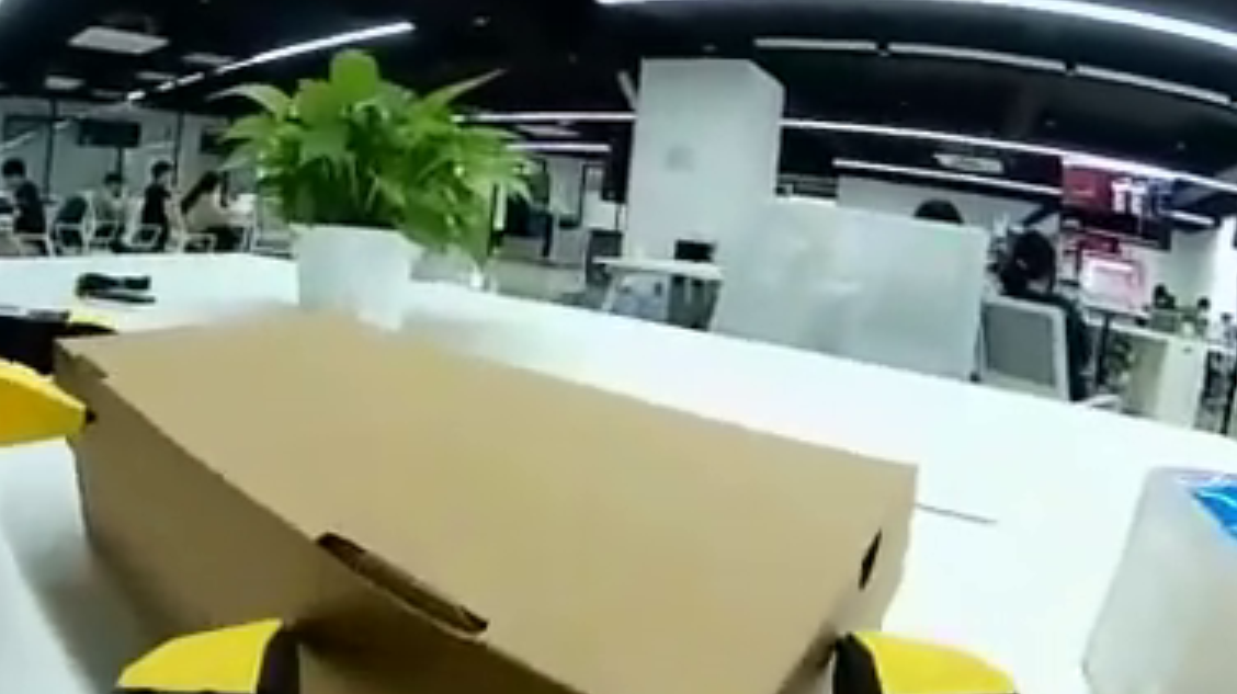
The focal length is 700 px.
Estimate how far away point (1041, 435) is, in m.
0.604
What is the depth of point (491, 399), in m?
0.210
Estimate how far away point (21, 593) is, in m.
0.202
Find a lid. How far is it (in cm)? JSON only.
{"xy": [653, 554], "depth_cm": 12.0}
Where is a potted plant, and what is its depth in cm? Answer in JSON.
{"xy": [379, 175], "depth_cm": 73.4}
